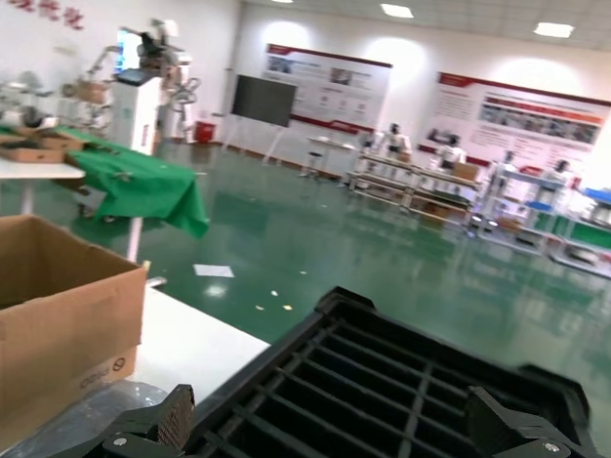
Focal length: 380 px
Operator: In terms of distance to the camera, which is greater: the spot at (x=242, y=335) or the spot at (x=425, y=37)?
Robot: spot at (x=425, y=37)
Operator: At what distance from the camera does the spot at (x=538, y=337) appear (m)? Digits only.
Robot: 2.80
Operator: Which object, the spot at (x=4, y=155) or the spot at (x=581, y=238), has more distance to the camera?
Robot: spot at (x=581, y=238)
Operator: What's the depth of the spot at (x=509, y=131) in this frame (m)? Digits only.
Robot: 5.56
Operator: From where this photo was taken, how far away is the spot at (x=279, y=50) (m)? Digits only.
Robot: 6.97
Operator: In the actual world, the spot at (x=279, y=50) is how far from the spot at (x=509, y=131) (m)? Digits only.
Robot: 4.15
